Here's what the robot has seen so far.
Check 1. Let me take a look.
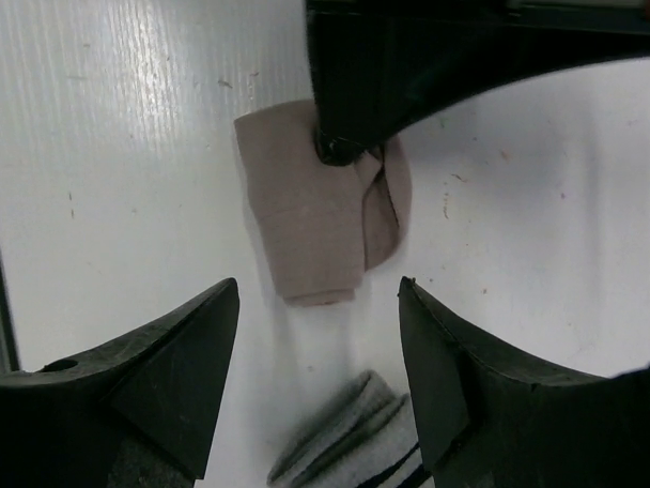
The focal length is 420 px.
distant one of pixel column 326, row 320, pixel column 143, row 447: Pixel column 326, row 320
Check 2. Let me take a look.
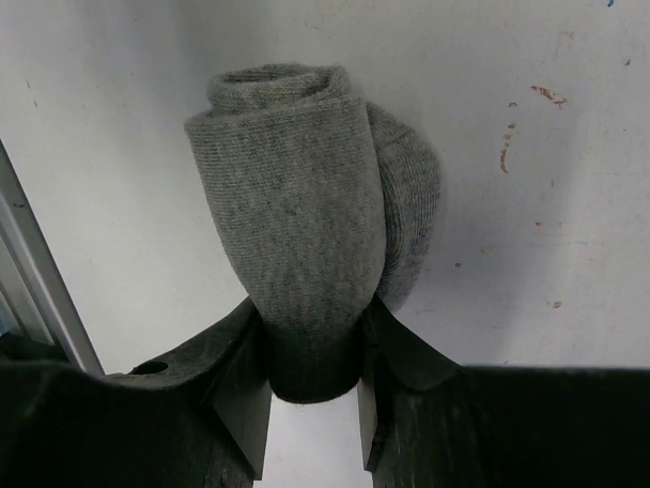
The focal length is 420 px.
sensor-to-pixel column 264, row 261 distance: 10.6 centimeters
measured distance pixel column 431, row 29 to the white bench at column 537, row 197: 5.3 centimeters
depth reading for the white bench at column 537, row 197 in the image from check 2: 11.4 centimeters
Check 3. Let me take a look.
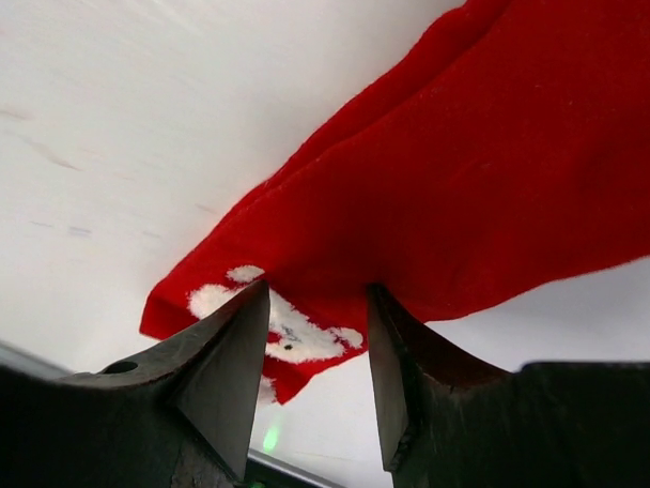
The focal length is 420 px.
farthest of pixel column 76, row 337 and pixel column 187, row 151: Pixel column 76, row 337
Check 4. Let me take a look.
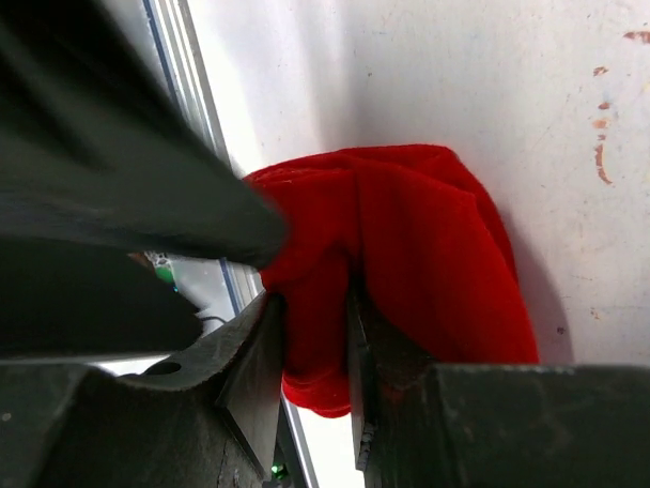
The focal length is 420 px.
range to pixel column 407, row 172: 10.1 centimeters
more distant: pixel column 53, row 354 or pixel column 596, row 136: Pixel column 53, row 354
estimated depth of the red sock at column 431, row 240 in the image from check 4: 9.7 centimeters
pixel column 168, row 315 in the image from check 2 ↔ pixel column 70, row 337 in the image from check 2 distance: 9.5 centimeters
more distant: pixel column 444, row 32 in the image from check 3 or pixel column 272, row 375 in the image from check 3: Pixel column 272, row 375 in the image from check 3
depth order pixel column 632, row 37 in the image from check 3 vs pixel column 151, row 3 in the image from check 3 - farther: Pixel column 151, row 3 in the image from check 3
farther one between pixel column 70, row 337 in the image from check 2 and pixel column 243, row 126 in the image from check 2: Pixel column 70, row 337 in the image from check 2
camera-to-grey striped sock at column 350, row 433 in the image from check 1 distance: 21.0 centimeters
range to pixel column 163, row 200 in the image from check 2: 16.9 centimeters
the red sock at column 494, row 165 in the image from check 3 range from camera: 9.6 centimeters
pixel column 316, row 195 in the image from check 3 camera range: 11.3 centimeters
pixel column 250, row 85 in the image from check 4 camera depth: 18.9 centimeters
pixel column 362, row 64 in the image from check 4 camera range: 11.6 centimeters
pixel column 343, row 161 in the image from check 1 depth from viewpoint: 17.6 centimeters
